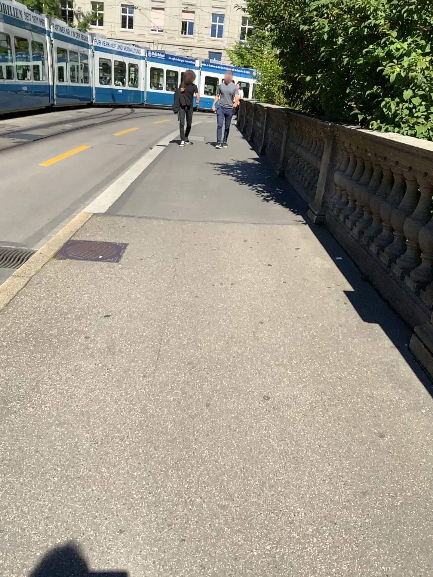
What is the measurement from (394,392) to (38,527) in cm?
167

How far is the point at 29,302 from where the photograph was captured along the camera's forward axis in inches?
120

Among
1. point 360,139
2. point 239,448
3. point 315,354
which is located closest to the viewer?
point 239,448

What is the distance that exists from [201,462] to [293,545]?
1.52 ft

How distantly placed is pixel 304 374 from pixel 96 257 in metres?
2.08

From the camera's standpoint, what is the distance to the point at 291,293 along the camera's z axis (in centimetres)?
342

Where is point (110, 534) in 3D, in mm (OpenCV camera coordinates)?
(-338, 783, 1521)

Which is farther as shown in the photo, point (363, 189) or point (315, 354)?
point (363, 189)

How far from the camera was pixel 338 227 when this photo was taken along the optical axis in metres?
4.69

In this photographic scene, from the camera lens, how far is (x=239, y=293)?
11.0 feet

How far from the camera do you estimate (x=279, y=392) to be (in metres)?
2.31

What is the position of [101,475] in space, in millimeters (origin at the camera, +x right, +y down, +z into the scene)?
(-422, 687, 1747)

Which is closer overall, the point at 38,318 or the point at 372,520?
the point at 372,520

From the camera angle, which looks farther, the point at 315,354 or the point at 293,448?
the point at 315,354

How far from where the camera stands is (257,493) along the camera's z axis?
1.71 meters

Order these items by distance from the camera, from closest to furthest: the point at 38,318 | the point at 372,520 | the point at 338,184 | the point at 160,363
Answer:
the point at 372,520, the point at 160,363, the point at 38,318, the point at 338,184

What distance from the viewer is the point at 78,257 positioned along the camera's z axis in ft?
12.6

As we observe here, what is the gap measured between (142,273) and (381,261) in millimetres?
1798

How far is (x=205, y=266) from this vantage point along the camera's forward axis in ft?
12.4

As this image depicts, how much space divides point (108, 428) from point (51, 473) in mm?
300

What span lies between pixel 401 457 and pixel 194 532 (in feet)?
2.97

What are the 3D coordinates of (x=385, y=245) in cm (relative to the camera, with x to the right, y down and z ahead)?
(126, -31, 360)

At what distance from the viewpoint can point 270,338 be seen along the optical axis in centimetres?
280
